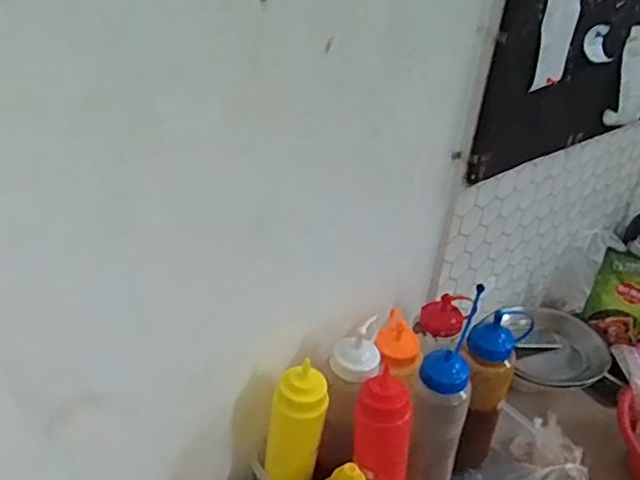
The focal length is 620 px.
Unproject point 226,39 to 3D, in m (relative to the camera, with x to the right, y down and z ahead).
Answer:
(-0.078, -0.168, 0.537)

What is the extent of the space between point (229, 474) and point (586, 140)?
0.768m

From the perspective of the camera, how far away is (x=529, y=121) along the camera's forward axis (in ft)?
2.860

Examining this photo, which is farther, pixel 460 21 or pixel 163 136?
pixel 460 21

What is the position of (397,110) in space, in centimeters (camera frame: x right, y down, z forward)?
(8.8, -14.5, 70.8)

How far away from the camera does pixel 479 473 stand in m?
0.857

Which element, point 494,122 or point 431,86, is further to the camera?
point 494,122

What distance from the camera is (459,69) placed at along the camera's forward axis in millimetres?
752

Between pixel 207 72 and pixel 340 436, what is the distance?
1.577 feet

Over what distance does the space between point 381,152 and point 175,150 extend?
25.1 centimetres

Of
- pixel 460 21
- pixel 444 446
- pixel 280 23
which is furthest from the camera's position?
pixel 444 446

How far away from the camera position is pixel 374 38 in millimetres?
639

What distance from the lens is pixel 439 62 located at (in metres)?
0.723

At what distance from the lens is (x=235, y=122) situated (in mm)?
572

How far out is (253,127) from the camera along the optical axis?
0.580 metres

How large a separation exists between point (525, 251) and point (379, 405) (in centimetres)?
53.0

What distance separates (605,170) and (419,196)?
1.774ft

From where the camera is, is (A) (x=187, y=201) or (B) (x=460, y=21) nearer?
(A) (x=187, y=201)

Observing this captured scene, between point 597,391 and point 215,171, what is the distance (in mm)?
835

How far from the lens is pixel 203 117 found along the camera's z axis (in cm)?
56.4

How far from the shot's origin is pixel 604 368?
3.418ft

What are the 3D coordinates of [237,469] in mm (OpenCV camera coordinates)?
(-106, 295, 785)

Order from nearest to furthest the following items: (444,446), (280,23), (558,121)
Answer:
1. (280,23)
2. (444,446)
3. (558,121)
